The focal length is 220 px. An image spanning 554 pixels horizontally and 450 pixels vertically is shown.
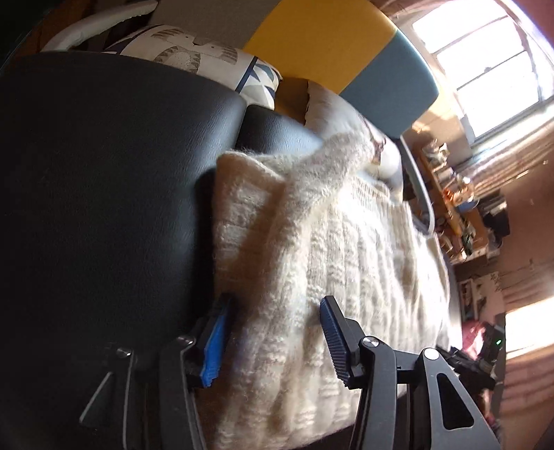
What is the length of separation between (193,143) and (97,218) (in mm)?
102

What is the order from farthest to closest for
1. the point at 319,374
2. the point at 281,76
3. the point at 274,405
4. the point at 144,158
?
1. the point at 281,76
2. the point at 144,158
3. the point at 319,374
4. the point at 274,405

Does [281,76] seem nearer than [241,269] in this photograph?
No

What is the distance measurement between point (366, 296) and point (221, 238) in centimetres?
12.0

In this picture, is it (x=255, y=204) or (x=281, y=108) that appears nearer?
(x=255, y=204)

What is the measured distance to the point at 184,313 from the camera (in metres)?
0.114

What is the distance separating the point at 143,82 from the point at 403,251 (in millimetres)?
345

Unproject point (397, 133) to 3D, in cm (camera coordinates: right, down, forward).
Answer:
(54.3, -42.6, 80.2)

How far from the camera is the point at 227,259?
0.405 feet

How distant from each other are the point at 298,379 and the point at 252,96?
0.521 m

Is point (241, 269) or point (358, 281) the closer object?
point (241, 269)

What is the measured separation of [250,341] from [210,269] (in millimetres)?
59

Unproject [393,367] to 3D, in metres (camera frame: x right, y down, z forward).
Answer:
(0.044, 0.052, 0.058)

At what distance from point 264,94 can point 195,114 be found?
34.9 cm

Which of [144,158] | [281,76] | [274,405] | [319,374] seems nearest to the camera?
[274,405]

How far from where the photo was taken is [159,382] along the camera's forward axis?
49mm

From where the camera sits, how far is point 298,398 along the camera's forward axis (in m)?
0.091

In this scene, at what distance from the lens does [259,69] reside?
46.4 centimetres

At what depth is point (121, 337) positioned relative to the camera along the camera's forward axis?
0.279 ft

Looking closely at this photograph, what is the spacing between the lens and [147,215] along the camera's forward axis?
0.408ft

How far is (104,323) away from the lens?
0.082 meters

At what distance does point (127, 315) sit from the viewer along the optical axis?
0.305ft

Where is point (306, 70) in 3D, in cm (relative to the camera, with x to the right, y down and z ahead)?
(10.0, -53.9, 59.7)
